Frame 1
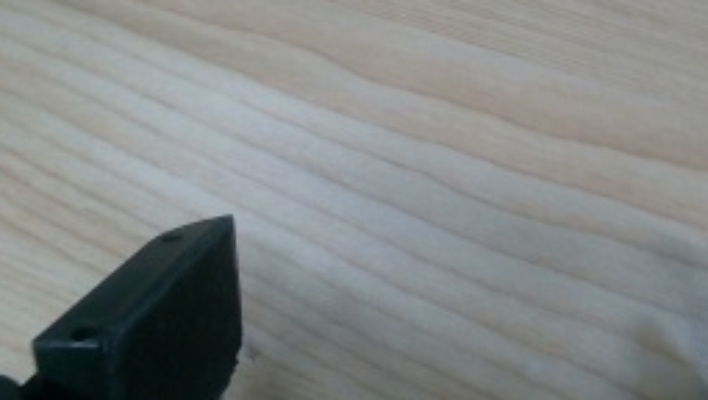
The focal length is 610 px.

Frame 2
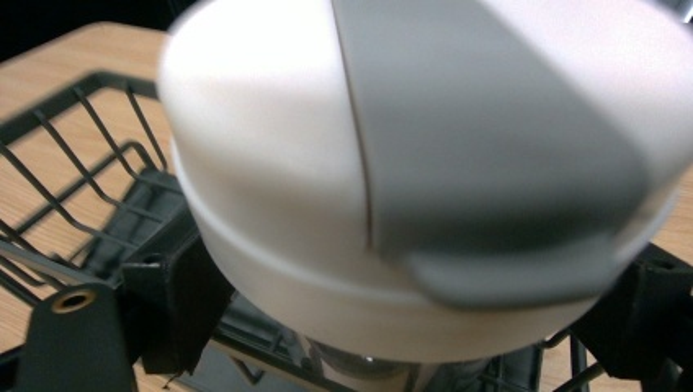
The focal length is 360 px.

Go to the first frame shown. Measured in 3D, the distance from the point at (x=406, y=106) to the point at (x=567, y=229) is 4.7 cm.
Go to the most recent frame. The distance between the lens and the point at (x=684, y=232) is 22.9 cm.
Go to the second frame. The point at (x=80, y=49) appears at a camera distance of 45.3 cm.
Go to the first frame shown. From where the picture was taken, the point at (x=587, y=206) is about 12.5 cm away.
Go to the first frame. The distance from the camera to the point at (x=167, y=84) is 15.5 cm.
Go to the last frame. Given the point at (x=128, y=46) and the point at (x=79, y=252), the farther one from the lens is the point at (x=128, y=46).
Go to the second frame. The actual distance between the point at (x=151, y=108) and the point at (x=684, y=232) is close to 44.3 cm.
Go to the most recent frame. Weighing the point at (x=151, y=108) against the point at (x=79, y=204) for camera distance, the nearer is the point at (x=79, y=204).
